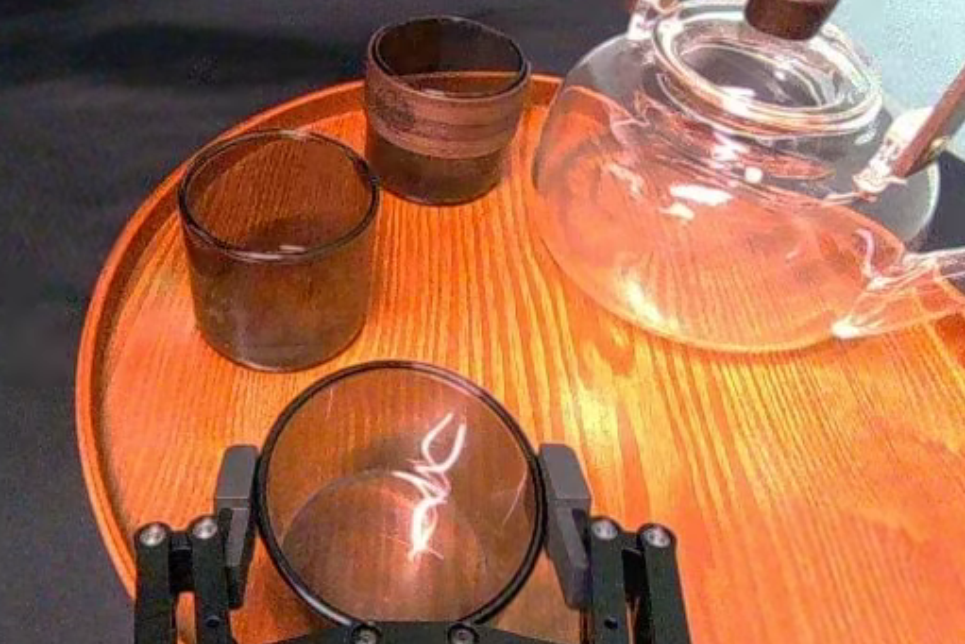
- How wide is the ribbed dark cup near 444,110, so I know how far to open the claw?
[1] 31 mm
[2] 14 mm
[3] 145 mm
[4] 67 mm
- 4
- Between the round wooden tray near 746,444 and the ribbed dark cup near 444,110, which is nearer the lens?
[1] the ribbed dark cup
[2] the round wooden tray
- 2
